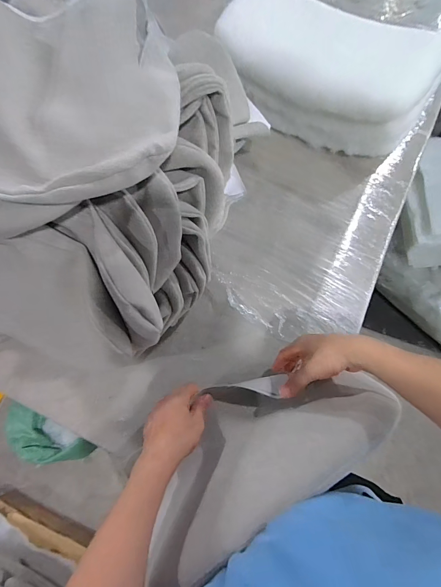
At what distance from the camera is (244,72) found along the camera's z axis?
70.9cm

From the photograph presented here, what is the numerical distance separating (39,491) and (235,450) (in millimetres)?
1197

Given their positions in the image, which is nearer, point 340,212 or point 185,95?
point 185,95

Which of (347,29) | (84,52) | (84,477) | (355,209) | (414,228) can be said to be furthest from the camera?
(84,477)

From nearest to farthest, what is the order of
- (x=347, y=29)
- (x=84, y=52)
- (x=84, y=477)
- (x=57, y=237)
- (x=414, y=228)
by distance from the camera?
(x=84, y=52)
(x=57, y=237)
(x=347, y=29)
(x=414, y=228)
(x=84, y=477)

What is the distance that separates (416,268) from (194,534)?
118.8cm

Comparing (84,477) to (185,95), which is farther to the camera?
(84,477)

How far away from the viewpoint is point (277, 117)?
0.75 metres

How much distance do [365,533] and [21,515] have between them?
1.35m

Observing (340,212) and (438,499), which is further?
(438,499)

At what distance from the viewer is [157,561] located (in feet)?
1.30

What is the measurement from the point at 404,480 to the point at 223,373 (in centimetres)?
109.5

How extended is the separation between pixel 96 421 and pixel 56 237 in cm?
36.1

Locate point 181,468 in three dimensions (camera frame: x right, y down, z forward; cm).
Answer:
(-6.3, 28.3, 50.6)

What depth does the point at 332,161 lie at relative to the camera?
30.20 inches

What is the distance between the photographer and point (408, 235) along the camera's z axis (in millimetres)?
1142

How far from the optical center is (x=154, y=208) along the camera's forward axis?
0.42 metres

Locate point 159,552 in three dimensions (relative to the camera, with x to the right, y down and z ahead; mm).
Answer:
(-80, 338, 405)

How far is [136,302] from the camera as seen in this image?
0.41 meters

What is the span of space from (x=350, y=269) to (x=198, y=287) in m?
0.34

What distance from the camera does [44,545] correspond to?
1.07 meters

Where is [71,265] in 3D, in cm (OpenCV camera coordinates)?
(-21.1, -3.9, 45.7)

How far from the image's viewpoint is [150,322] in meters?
0.44
